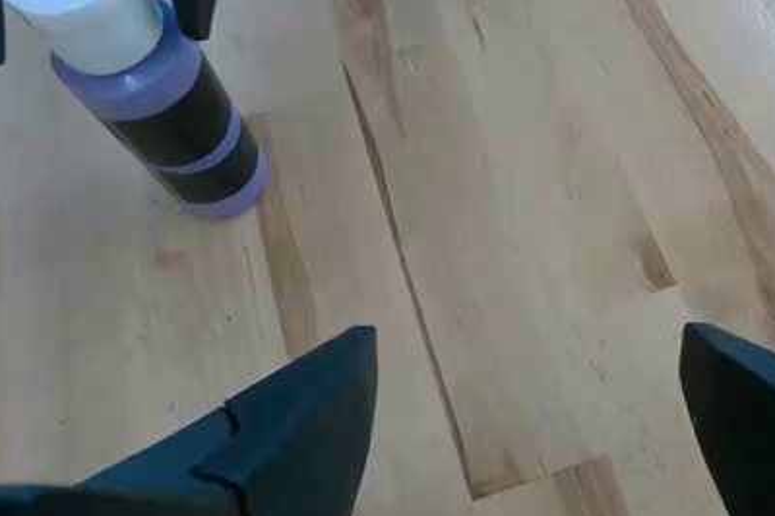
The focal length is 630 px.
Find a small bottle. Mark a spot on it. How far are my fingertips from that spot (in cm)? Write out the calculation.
Where the fingertips would meet: at (545, 358), depth: about 10.9 cm
Small bottle: at (132, 68), depth: about 15.3 cm
Forward = object depth - fingertip depth = 15.3 - 10.9 = 4.4 cm
Right of the fingertips: about -9.6 cm
Down from the fingertips: about -6.3 cm
Distance = sqrt(forward^2 + right^2 + down^2) = sqrt(4.4^2 + (-9.6)^2 + (-6.3)^2) = 12.3 cm
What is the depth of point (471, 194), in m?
0.228
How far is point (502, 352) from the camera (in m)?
0.207
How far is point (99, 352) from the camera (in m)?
0.205
